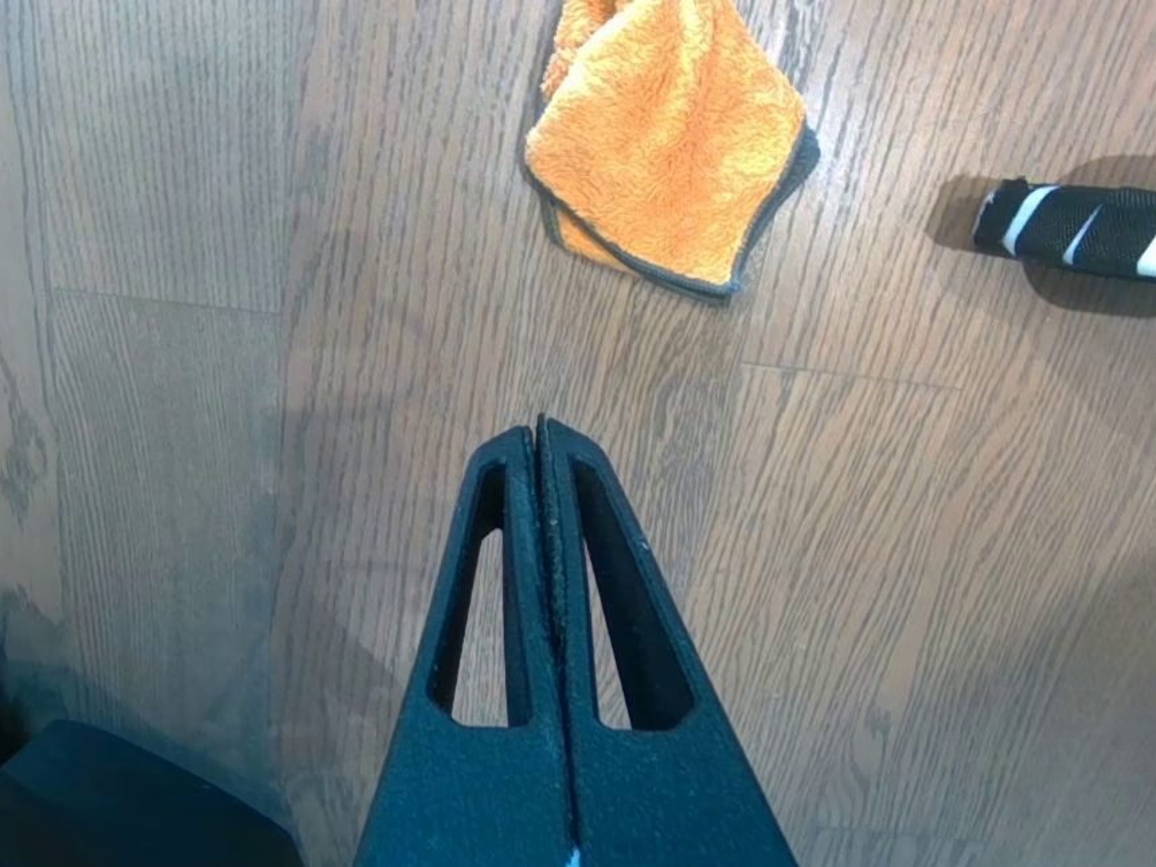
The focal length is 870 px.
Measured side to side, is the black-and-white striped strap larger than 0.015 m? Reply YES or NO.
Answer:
YES
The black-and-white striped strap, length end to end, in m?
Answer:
0.08 m
